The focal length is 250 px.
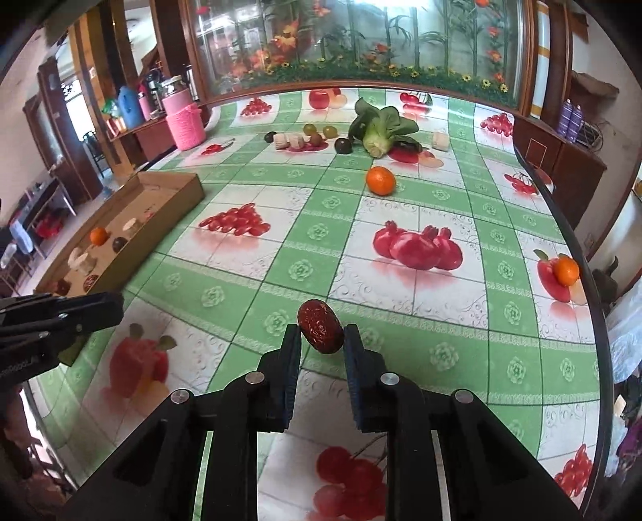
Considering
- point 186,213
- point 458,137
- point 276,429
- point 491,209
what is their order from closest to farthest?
point 276,429 → point 491,209 → point 186,213 → point 458,137

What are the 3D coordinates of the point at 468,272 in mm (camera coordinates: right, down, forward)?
(135, 5, 194)

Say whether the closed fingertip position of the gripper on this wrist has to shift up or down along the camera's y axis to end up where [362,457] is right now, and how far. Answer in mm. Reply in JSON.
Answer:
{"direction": "down", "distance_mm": 78}

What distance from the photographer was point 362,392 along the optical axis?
7.0 centimetres

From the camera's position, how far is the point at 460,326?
0.16 m

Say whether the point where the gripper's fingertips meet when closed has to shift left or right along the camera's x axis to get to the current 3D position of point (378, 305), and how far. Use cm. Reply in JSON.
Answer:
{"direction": "right", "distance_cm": 4.5}

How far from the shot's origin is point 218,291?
20.6 centimetres

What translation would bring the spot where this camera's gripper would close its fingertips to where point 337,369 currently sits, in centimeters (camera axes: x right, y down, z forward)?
(1.1, 3.2, 2.7)

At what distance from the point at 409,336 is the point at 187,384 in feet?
0.56

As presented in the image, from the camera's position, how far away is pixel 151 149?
4.246 feet

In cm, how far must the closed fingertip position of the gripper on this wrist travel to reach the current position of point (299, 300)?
6.8

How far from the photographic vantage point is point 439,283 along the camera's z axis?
19.1 centimetres

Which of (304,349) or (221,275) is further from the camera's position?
(221,275)

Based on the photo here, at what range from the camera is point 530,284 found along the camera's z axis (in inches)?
6.91

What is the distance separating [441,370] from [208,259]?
0.750 feet

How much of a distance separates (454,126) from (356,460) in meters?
0.55

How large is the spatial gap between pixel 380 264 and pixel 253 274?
0.11 meters

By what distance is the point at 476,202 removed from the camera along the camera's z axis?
25.7 centimetres

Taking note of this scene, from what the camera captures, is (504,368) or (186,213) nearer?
(504,368)

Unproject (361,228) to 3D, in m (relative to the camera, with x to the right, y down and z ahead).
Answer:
(0.042, -0.039, 0.240)

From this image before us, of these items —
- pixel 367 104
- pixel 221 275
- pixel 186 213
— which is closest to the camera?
pixel 221 275

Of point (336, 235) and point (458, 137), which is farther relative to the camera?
point (458, 137)

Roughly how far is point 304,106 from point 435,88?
853 mm

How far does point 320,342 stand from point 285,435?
75 millimetres

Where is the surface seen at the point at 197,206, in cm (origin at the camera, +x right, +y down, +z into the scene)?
(-16.4, -8.2, 29.8)

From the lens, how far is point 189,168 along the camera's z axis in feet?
1.28

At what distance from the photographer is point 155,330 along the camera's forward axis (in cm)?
18.2
